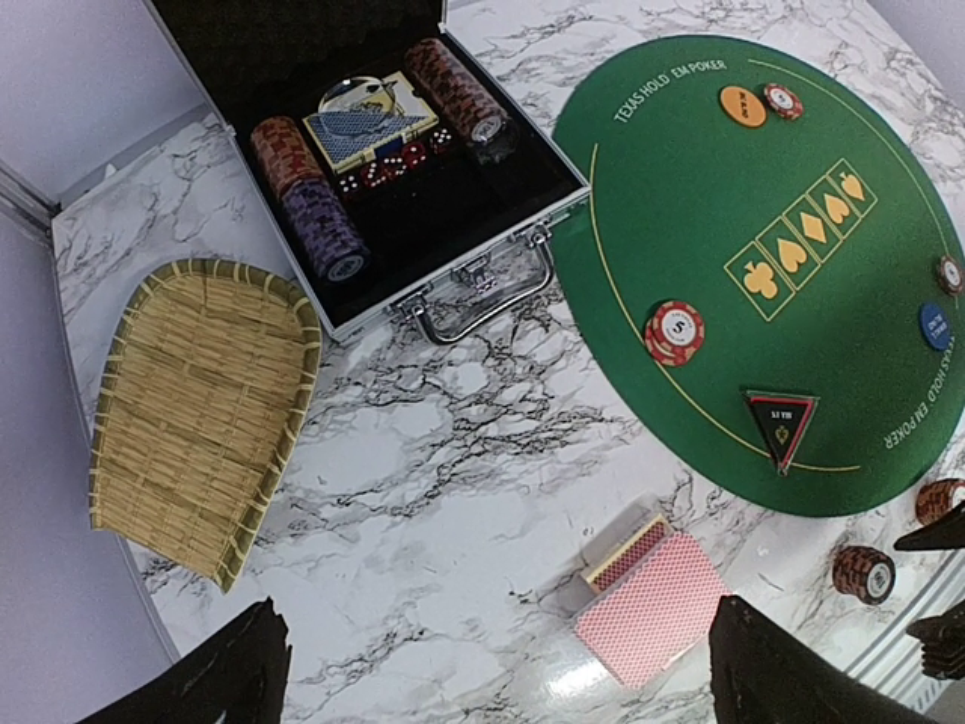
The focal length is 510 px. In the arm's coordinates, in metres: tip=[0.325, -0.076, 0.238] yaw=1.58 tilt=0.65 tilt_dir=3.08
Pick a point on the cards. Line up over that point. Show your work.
Cards: pixel (664, 604)
Spot straight below the gripper: (479, 532)
Offset right in the picture ≈ 0.112 m
Offset up in the picture ≈ -0.049 m
Picture right, in the arm's axes = (cos(yaw), sin(yaw)) = (cos(1.58), sin(1.58)) = (-0.009, 1.000)
Picture up, in the arm's axes = (-sin(yaw), cos(yaw)) = (-1.000, -0.009)
Move = offset right · picture right + offset up · picture up = 0.112 · (-0.009, 1.000) + (-0.049) · (-1.000, -0.009) = (0.048, 0.112) m
New position = tip + move = (0.325, -0.076) + (0.048, 0.112) = (0.373, 0.036) m
Length of the move = √(0.048² + 0.112²) = 0.122 m
Lined up before moving (within 0.02 m)? 0.122 ≥ 0.02, so no
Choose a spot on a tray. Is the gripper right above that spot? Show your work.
Tray: pixel (196, 408)
Spot straight below the gripper: (479, 532)
Offset right in the picture ≈ -0.201 m
Offset up in the picture ≈ 0.079 m
Picture right, in the arm's axes = (cos(yaw), sin(yaw)) = (cos(1.58), sin(1.58)) = (-0.009, 1.000)
Picture up, in the arm's axes = (-sin(yaw), cos(yaw)) = (-1.000, -0.009)
Move = offset right · picture right + offset up · picture up = -0.201 · (-0.009, 1.000) + 0.079 · (-1.000, -0.009) = (-0.077, -0.202) m
New position = tip + move = (0.325, -0.076) + (-0.077, -0.202) = (0.248, -0.278) m
Length of the move = √((-0.077)² + (-0.202)²) = 0.216 m
Lined up (within 0.02 m)? 0.216 ≥ 0.02, so no
